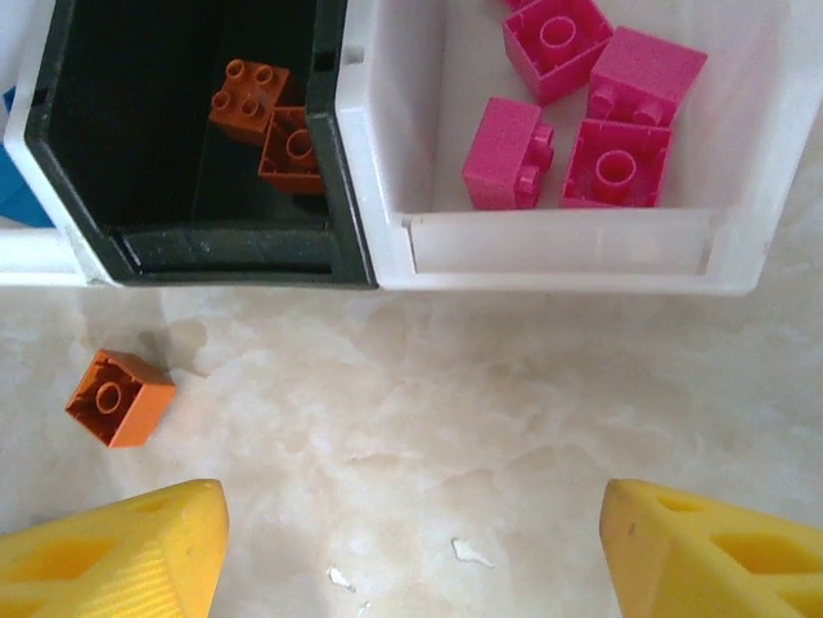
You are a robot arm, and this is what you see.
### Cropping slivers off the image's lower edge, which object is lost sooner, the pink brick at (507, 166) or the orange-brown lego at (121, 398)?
The orange-brown lego.

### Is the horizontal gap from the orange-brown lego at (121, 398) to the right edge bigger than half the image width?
Yes.

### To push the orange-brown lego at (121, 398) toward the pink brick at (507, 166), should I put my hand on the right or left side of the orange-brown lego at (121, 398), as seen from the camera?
Left.

